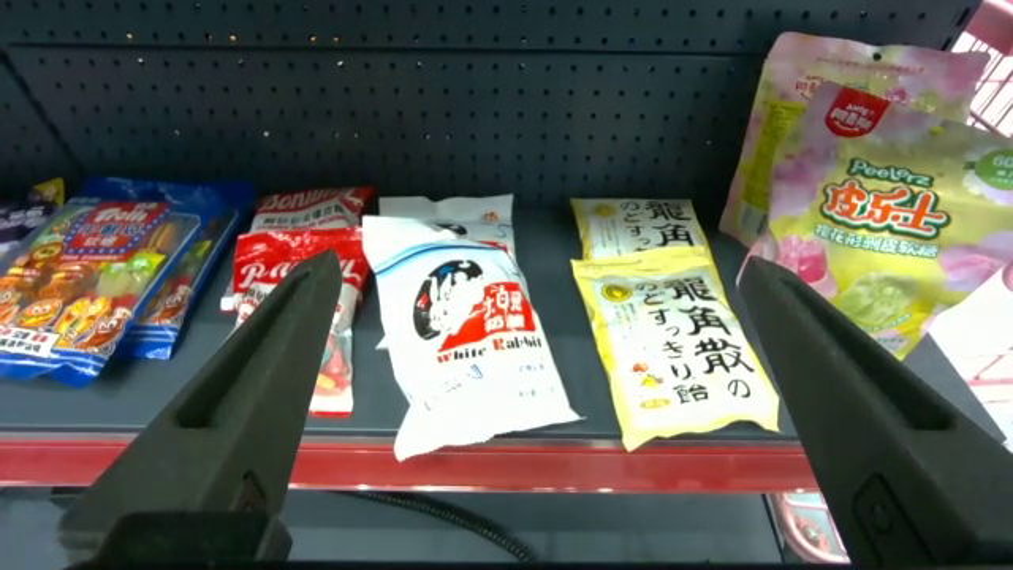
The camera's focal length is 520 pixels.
[INFO] estimated width of the yellow lozenge bag near (x=673, y=342): 4.2 inches
[INFO] the yellow lozenge bag near (x=673, y=342) → the white candy bag near (x=467, y=317) length: 5.8 inches
